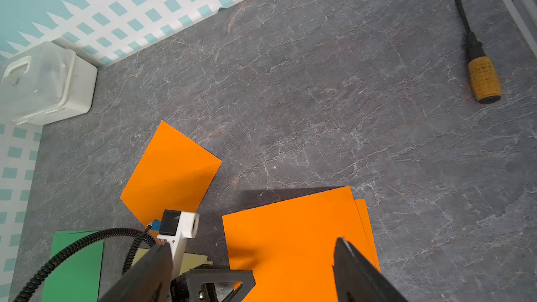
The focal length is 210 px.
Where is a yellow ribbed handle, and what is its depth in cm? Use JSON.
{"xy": [483, 74], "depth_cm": 26.5}
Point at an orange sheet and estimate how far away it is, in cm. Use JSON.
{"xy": [170, 180], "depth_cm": 43.8}
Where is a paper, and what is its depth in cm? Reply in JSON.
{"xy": [71, 287], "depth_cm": 47.0}
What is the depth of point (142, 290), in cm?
7.9
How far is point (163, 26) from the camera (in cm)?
57.4
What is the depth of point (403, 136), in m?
0.298
